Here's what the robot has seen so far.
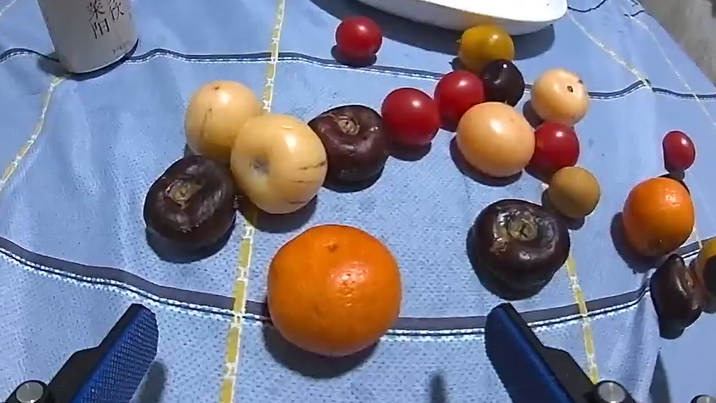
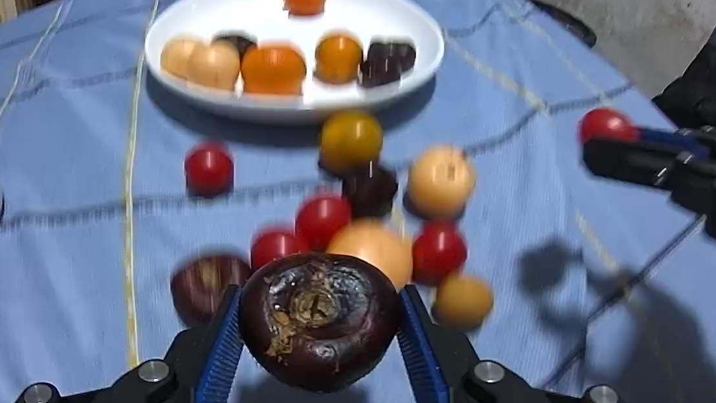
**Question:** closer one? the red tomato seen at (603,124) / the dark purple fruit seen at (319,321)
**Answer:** dark purple fruit

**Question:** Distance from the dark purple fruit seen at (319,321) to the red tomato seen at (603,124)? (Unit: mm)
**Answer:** 143

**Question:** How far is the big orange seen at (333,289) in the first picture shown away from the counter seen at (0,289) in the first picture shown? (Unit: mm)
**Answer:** 161

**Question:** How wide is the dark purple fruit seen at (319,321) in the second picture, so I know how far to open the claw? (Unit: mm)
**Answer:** 45

